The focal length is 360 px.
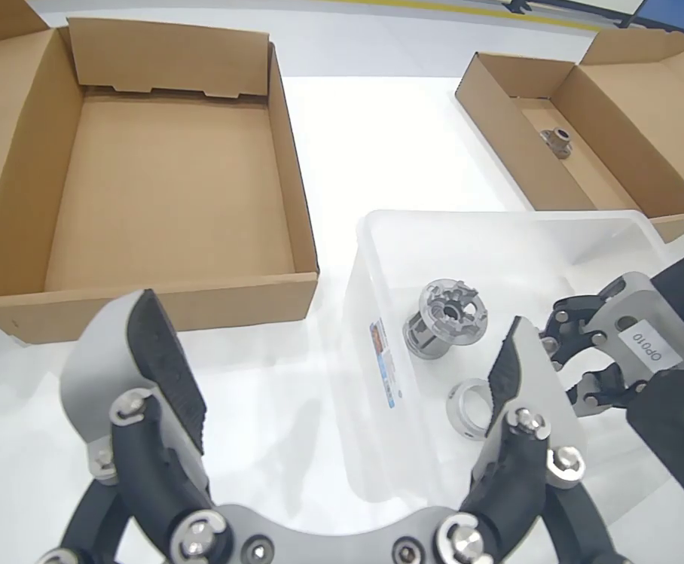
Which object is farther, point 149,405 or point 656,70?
point 656,70

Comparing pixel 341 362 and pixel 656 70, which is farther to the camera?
pixel 656 70

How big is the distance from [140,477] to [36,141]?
35.2 centimetres

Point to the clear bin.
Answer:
(503,224)

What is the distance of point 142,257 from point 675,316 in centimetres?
38.9

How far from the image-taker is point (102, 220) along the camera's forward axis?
31.7cm

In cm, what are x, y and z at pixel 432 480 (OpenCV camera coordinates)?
(4.8, 10.5, 18.7)

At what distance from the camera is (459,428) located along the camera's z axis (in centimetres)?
29.6

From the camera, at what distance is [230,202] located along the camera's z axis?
36.3 cm

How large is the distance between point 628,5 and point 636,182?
3.273 metres

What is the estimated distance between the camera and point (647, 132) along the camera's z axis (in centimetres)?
52.5

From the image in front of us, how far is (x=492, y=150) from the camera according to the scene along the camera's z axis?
0.513 metres

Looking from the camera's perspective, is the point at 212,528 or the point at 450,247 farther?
the point at 450,247

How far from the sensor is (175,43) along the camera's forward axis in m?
0.373

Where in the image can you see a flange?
(558, 142)

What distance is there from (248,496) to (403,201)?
1.098 ft

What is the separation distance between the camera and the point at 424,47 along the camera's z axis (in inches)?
69.83

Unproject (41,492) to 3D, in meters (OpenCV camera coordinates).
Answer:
(-0.200, 0.140, 0.208)

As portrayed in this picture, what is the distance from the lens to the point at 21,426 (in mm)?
224
